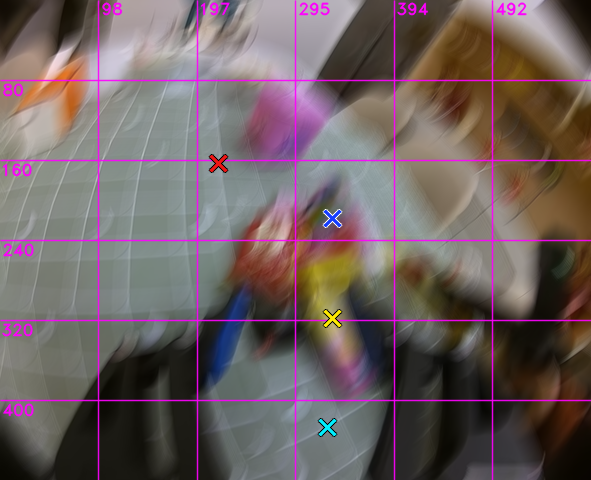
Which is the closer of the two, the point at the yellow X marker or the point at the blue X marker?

point at the yellow X marker

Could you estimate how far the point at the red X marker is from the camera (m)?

0.249

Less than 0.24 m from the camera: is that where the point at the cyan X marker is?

yes

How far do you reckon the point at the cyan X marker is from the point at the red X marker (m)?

0.293

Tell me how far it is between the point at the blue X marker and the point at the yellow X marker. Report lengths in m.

0.089

